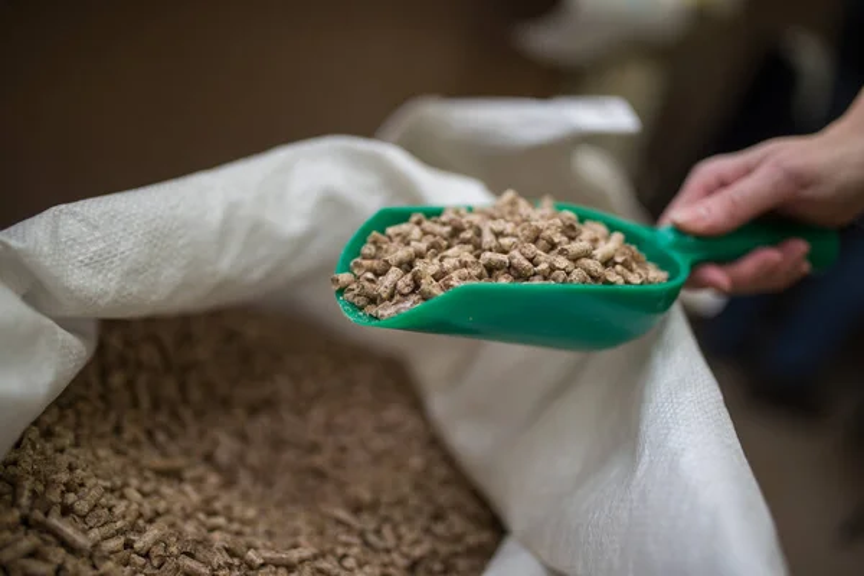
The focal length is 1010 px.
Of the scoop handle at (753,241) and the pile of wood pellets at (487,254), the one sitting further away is the scoop handle.
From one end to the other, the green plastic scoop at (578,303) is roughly 0.257 meters.
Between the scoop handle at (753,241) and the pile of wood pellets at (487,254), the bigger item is the pile of wood pellets.
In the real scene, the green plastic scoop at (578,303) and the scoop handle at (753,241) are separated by 0.154 meters, point to point.
